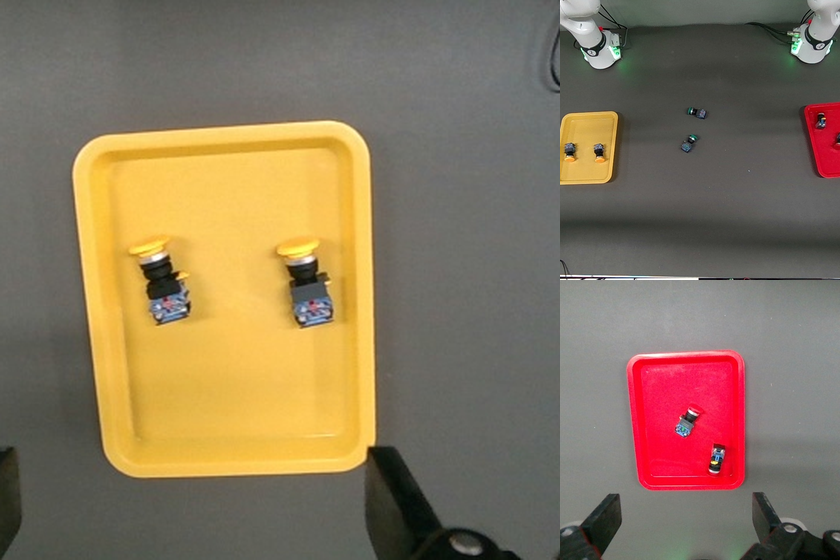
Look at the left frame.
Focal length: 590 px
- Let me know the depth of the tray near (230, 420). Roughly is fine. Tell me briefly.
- The depth of the tray near (230, 420) is 605 mm.
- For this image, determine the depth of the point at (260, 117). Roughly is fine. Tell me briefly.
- The camera is separated from the point at (260, 117) by 542 mm.
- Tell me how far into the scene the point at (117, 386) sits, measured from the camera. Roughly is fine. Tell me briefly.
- The point at (117, 386) lies at roughly 578 mm from the camera.
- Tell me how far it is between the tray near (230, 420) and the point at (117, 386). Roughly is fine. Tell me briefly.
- The point at (117, 386) lies at a distance from the tray near (230, 420) of about 119 mm.
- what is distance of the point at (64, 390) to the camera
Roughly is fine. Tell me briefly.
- The point at (64, 390) sits 595 mm from the camera.
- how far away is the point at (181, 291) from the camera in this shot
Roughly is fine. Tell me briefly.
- Looking through the camera, the point at (181, 291) is about 545 mm away.
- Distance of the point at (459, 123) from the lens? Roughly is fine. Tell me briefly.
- Seen from the camera, the point at (459, 123) lies at a depth of 550 mm.
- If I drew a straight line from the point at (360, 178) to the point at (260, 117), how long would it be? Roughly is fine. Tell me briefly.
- The distance from the point at (360, 178) to the point at (260, 117) is 107 mm.
